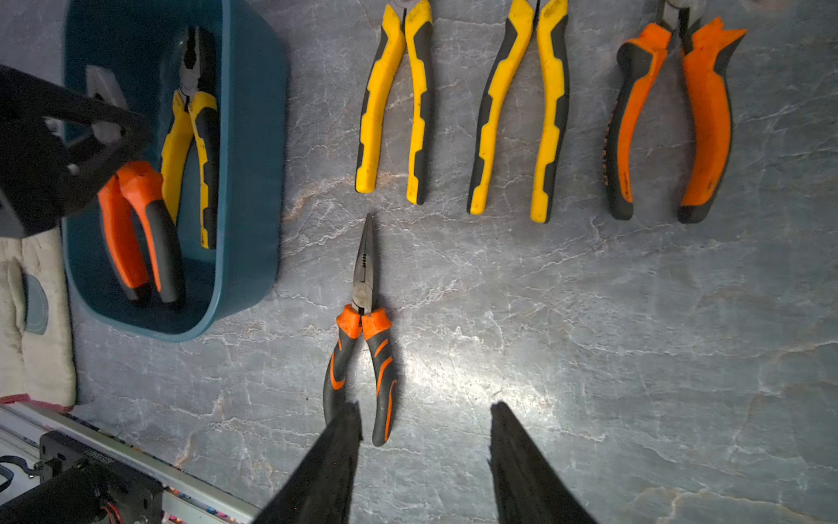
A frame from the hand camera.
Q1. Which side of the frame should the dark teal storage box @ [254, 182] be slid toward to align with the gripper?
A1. Right.

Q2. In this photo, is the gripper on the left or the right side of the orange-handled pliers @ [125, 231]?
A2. Right.

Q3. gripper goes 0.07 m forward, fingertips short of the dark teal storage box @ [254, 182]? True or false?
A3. True.

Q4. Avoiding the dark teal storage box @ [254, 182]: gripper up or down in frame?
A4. Down.

